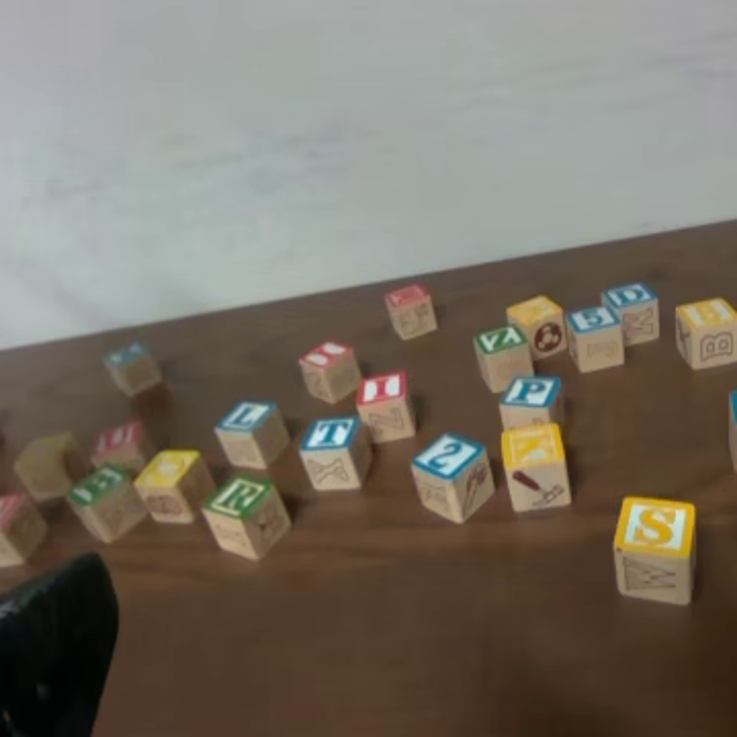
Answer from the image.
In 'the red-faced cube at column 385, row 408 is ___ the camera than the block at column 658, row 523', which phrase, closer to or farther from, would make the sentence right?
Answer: farther from
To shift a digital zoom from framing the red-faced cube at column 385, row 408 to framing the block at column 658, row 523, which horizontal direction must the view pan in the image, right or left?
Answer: right
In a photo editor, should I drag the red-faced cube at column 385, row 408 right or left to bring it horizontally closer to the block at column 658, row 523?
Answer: right
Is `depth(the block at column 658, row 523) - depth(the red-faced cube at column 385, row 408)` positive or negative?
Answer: negative
